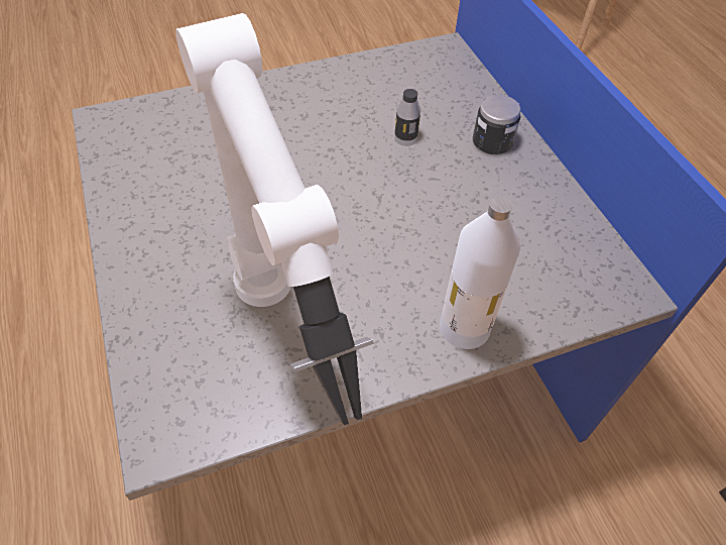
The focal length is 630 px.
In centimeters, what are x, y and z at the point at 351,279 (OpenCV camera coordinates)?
(-2.1, 1.2, 114.4)

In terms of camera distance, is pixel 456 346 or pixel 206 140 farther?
pixel 206 140

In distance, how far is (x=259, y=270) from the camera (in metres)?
1.034

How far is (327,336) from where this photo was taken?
0.770 m

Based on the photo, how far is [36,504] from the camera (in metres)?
1.480

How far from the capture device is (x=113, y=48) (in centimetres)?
256.6

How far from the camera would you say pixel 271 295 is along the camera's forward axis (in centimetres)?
108.0

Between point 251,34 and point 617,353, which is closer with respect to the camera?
point 251,34

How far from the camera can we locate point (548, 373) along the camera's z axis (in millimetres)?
1666

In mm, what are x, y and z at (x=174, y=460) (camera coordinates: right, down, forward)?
(-281, 281, 936)

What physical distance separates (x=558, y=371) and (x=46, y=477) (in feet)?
4.244

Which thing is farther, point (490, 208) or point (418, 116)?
point (418, 116)

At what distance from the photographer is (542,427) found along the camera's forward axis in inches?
64.13

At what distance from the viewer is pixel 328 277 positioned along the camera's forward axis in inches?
30.41

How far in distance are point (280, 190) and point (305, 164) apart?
23.53 inches

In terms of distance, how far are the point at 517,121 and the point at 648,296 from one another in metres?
0.436

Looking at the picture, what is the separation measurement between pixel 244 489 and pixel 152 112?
0.913m
